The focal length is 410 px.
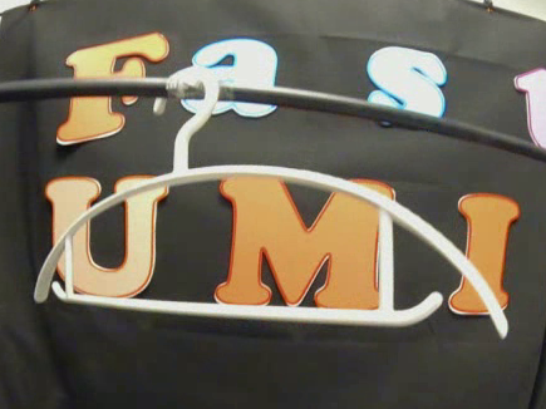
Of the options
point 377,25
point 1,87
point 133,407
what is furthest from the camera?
point 377,25

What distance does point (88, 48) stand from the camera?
95.4cm

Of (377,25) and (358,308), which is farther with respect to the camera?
(377,25)

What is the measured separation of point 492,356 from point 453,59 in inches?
33.67

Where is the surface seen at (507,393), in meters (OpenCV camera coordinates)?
(0.570, 0.486, 0.738)

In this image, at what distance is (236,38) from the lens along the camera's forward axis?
0.98 meters

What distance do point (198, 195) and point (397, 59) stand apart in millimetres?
622

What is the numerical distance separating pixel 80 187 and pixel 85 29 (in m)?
0.54

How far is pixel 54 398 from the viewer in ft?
2.62

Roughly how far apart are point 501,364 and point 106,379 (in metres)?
0.94

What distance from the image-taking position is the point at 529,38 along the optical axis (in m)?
0.94

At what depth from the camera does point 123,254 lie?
851 mm

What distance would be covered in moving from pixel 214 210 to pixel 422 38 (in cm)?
75.3

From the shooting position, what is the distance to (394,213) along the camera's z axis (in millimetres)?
208

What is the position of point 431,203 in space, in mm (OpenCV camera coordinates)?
(351, -11, 848)

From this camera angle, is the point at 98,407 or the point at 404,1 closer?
the point at 98,407

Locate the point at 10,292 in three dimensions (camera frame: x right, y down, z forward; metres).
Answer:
(-0.660, 0.219, 0.826)

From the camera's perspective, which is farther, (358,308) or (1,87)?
(358,308)

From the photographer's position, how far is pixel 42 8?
0.93 metres

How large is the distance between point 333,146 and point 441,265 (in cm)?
38.1

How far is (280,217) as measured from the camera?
2.755 ft

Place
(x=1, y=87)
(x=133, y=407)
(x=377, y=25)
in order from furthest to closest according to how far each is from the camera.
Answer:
(x=377, y=25), (x=133, y=407), (x=1, y=87)

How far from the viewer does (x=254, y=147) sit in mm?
896
